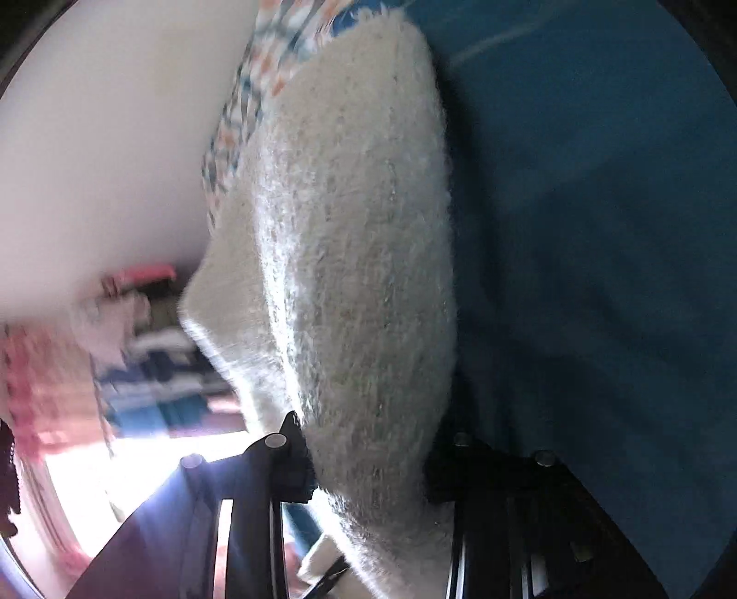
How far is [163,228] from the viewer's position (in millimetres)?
846

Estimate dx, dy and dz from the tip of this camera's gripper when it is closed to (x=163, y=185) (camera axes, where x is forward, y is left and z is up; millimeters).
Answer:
(537, 655, 442)

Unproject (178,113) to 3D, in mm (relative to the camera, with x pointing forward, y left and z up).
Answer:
(465, 487, 510)

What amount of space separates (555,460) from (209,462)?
0.336ft

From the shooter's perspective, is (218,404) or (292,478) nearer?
(292,478)

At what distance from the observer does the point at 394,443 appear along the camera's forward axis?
0.074m

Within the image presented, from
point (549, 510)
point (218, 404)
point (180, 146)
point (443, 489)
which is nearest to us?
point (549, 510)

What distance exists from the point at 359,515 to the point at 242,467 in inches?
1.62

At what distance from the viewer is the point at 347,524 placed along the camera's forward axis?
0.079 meters

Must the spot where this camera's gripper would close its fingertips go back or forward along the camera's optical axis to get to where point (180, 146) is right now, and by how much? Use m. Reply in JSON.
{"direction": "forward", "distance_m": 0.440}

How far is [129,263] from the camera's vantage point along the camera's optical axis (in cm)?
91.0

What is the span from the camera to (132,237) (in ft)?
2.598

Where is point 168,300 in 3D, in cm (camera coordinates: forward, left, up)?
(134.0, 114.5, 6.5)

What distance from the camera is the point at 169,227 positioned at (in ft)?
2.809

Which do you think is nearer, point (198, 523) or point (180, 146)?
point (198, 523)

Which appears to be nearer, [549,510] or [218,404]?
[549,510]

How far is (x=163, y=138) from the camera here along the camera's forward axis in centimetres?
51.1

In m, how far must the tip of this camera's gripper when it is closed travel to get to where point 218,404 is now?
1.767

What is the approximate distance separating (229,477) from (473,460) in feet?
0.239

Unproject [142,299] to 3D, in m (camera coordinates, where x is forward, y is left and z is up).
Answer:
(1.204, 1.247, 0.068)

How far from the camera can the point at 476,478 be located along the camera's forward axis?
65mm

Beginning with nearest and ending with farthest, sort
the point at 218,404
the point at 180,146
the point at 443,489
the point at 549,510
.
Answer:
the point at 549,510
the point at 443,489
the point at 180,146
the point at 218,404

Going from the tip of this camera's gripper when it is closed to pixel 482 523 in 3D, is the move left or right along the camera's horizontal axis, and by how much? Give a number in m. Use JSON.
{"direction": "right", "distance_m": 0.025}

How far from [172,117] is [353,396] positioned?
82.9 centimetres

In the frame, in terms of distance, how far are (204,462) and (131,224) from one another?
112.0cm

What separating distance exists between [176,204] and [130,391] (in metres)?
1.232

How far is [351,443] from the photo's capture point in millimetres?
73
